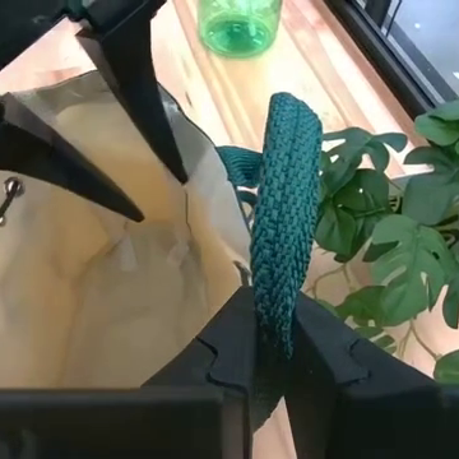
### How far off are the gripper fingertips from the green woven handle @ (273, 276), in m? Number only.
0.021

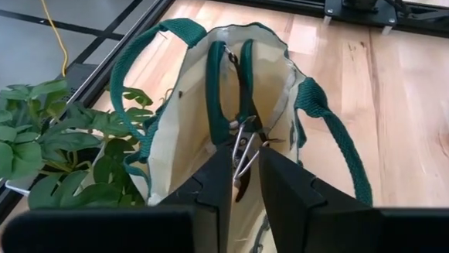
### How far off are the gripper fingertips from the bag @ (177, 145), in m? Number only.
0.071

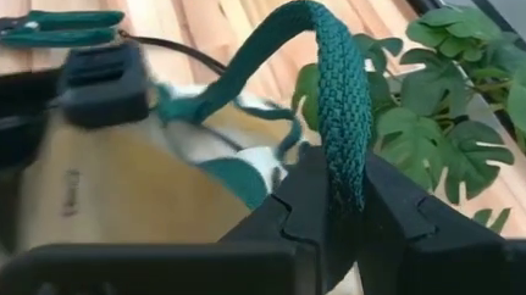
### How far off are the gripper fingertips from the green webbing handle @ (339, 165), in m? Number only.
0.023

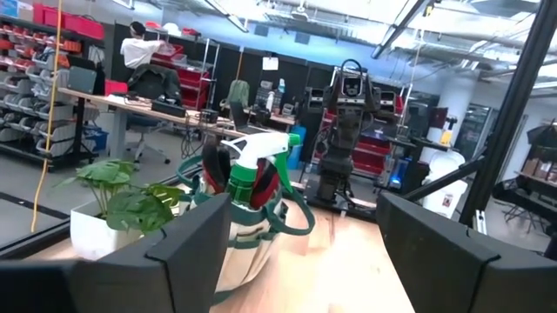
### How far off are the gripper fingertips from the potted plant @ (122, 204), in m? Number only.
0.306

